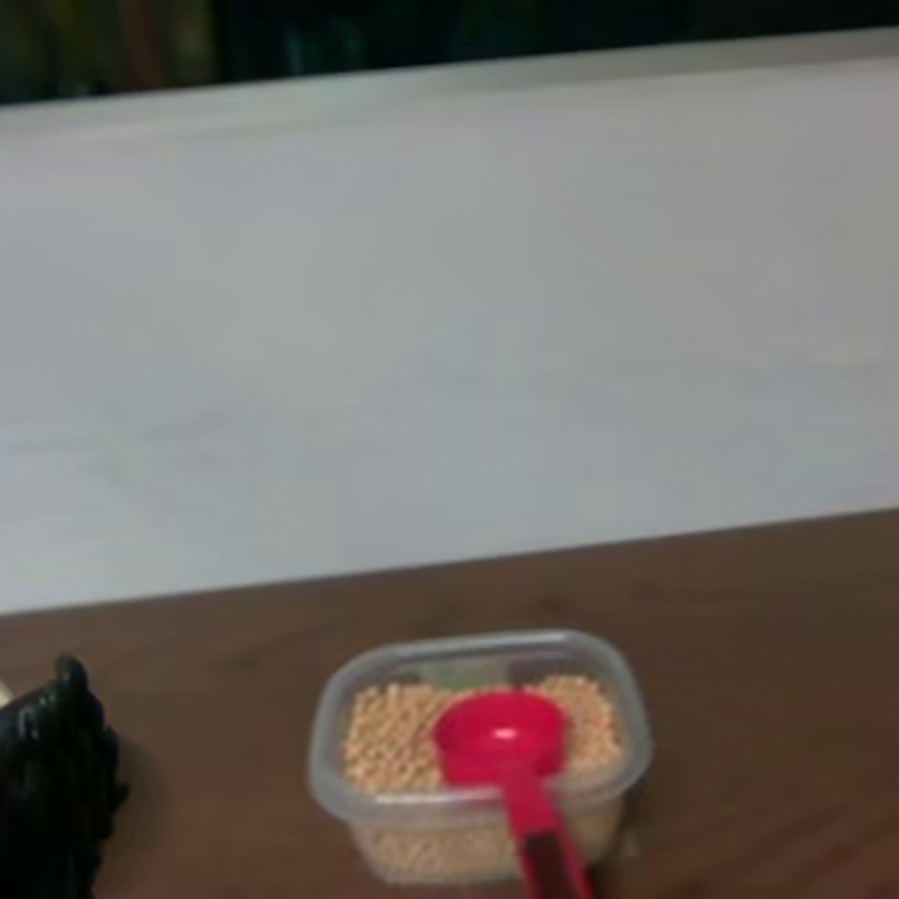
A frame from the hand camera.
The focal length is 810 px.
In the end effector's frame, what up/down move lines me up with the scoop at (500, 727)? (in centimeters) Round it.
down: 23 cm
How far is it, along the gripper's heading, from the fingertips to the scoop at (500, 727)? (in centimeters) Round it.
24 cm
